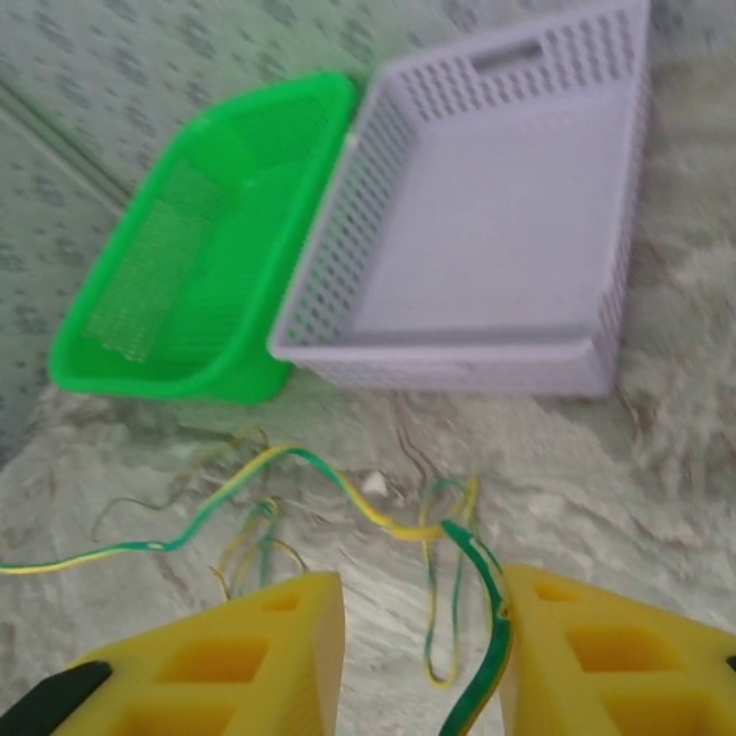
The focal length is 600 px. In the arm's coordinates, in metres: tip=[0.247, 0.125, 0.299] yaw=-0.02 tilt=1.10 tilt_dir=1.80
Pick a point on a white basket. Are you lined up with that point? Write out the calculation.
White basket: at (463, 264)
Spot straight below the gripper: (668, 718)
Offset right in the picture ≈ -0.082 m
Offset up in the picture ≈ 0.346 m
Picture right, in the arm's axes = (cos(yaw), sin(yaw)) = (cos(-0.02), sin(-0.02)) = (1.000, -0.020)
Picture up, in the arm's axes = (-sin(yaw), cos(yaw)) = (0.020, 1.000)
Move = offset right * picture right + offset up * picture up = -0.082 * (1.000, -0.020) + 0.346 * (0.020, 1.000) = (-0.075, 0.348) m
Target = tip + move = (0.247, 0.125) + (-0.075, 0.348) = (0.172, 0.473) m
Distance to move = sqrt((-0.075)^2 + 0.348^2) = 0.356 m
Lined up (within 0.02 m)? 0.356 >= 0.02, so no
